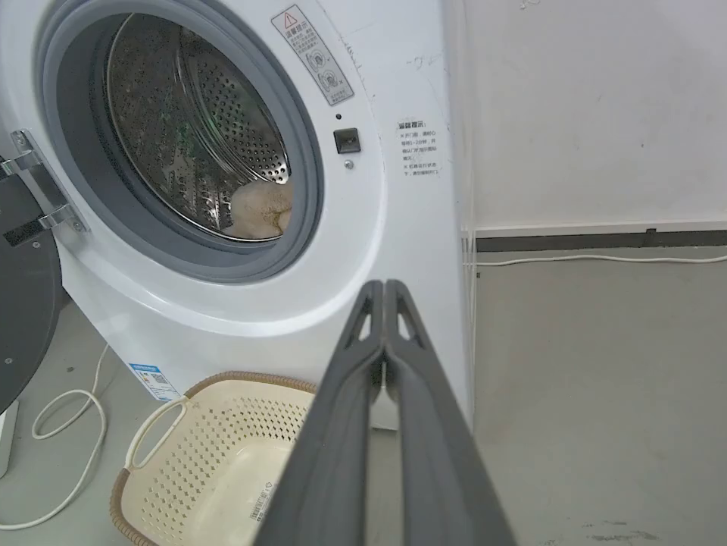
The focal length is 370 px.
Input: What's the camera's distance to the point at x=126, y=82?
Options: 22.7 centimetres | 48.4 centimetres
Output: 48.4 centimetres
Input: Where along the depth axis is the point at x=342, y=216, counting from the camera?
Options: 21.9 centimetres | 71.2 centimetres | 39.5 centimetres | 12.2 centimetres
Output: 39.5 centimetres
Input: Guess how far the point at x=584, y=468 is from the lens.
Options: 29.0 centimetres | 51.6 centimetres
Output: 51.6 centimetres
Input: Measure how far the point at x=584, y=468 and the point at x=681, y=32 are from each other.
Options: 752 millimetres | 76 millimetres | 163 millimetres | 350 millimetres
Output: 752 millimetres
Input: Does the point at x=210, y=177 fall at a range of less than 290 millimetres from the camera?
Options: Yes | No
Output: No
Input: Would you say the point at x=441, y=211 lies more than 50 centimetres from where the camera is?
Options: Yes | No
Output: No
